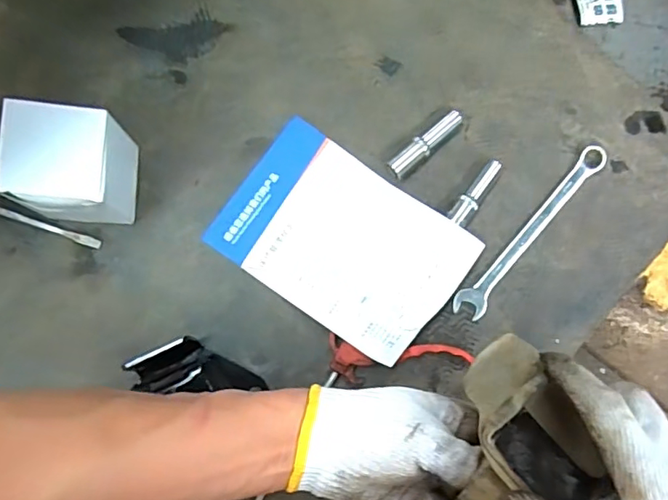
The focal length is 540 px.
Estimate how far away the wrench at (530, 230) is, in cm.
50.5
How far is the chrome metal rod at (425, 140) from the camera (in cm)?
48.3
